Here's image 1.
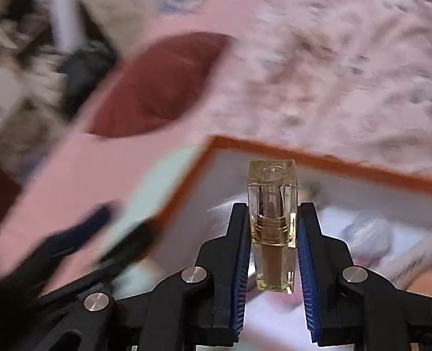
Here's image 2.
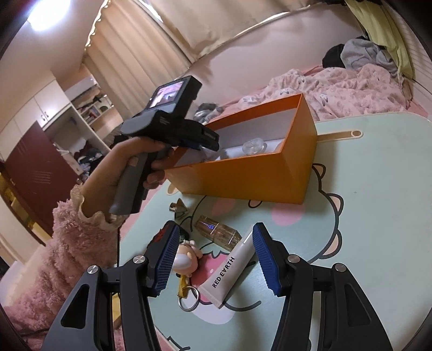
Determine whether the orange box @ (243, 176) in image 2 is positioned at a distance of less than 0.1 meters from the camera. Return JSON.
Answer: {"result": false}
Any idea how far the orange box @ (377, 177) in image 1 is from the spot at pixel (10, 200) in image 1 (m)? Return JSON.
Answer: {"result_m": 1.872}
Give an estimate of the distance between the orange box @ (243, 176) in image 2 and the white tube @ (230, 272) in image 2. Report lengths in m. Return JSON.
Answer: {"result_m": 0.095}
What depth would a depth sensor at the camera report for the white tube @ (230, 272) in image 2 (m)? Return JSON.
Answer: {"result_m": 0.128}
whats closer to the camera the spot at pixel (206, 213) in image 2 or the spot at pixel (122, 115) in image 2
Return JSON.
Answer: {"result": "spot at pixel (206, 213) in image 2"}
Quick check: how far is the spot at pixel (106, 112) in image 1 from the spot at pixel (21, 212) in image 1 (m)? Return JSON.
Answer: {"result_m": 0.470}
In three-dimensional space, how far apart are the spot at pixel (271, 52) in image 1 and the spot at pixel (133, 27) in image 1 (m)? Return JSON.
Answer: {"result_m": 1.004}
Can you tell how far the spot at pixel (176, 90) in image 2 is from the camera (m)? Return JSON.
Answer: {"result_m": 0.208}
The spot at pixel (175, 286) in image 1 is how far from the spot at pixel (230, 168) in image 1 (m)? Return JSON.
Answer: {"result_m": 0.224}
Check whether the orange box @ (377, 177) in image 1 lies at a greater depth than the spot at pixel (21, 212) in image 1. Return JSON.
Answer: {"result": false}
